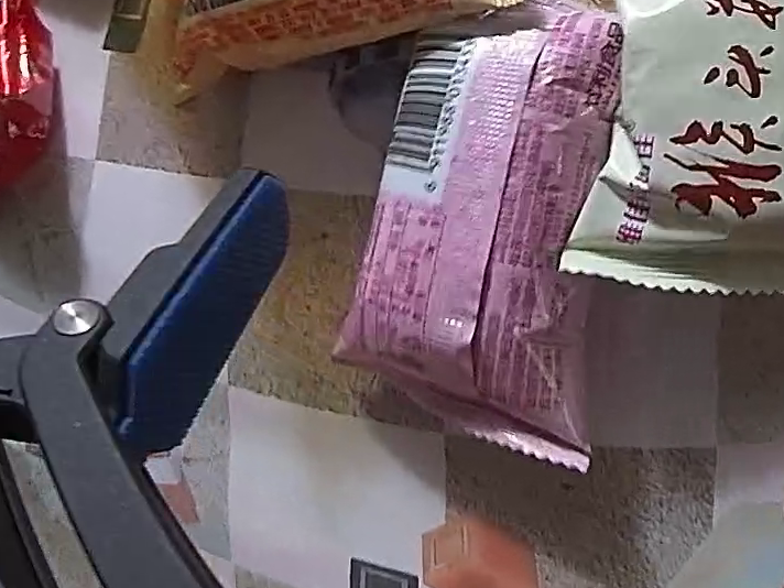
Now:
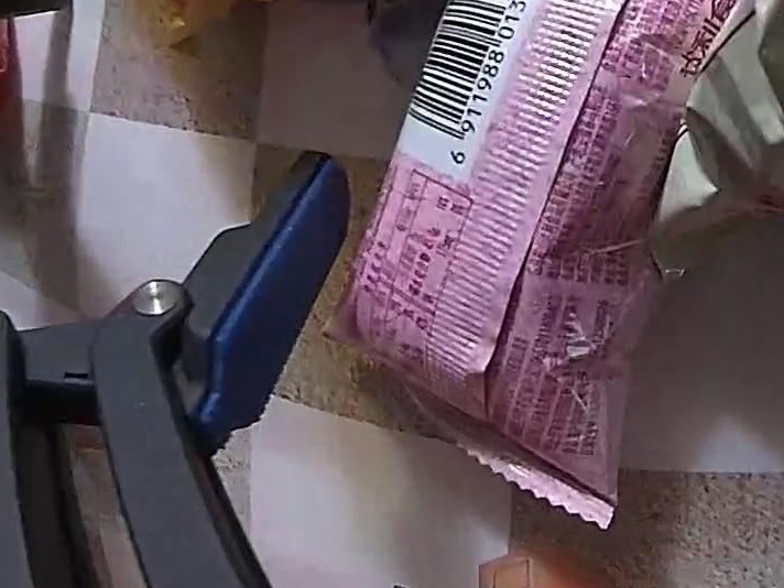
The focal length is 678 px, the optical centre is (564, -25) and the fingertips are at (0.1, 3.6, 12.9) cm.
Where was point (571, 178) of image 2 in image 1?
[515, 188]
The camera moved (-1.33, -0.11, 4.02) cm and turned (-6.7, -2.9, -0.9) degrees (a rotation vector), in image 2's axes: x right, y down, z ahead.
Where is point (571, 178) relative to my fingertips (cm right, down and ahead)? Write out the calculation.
Same point in image 1: (515, 188)
Lens distortion: too large to triangulate
Depth by eye ~ 9.5 cm
Right of the camera = (x - centre x) * depth / focal length = (571 - 564) * 9.5 / 678 = 0.1 cm
Down from the camera = (y - centre y) * depth / focal length = (178 - (-25)) * 9.5 / 678 = 2.8 cm
Offset = (right, down, depth) - fingertips = (0.1, 2.8, 9.5) - (0.1, 3.6, 12.9) = (0.0, -0.8, -3.4) cm
Would the fingertips close on that exact spot? maybe
